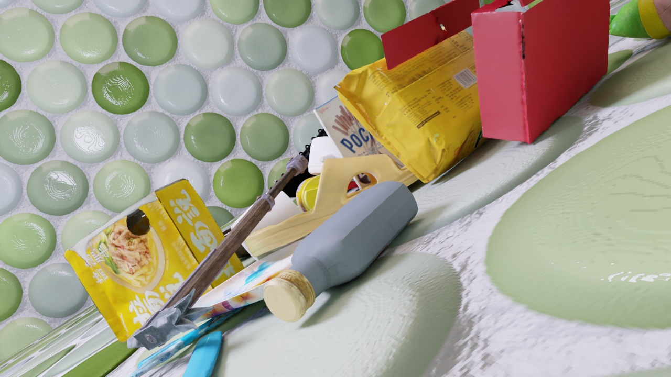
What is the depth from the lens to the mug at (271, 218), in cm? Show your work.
Opposite edges: (237, 252), (297, 206)
True size parallel to the image plane: about 11.2 cm
Size in the image = sqrt((297 - 237)^2 + (252 - 206)^2) = 76 px
Focal length: about 480 px
Distance from the camera = focal length * true size / size in the image = 480 * 11.2 / 76 = 70.7 cm
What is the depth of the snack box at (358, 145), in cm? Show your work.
Opposite edges: (322, 104), (371, 184)
True size parallel to the image plane: about 13.2 cm
Size in the image = sqrt((371 - 322)^2 + (184 - 104)^2) = 94 px
Distance from the camera = focal length * true size / size in the image = 480 * 13.2 / 94 = 67.4 cm
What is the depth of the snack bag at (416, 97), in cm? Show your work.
Opposite edges: (340, 100), (473, 44)
True size parallel to the image plane: about 17.9 cm
Size in the image = sqrt((473 - 340)^2 + (100 - 44)^2) = 144 px
Distance from the camera = focal length * true size / size in the image = 480 * 17.9 / 144 = 59.7 cm
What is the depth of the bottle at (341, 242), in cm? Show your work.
Opposite edges: (268, 309), (411, 192)
True size parallel to the image plane: about 15.3 cm
Size in the image = sqrt((411 - 268)^2 + (309 - 192)^2) = 185 px
Distance from the camera = focal length * true size / size in the image = 480 * 15.3 / 185 = 39.7 cm
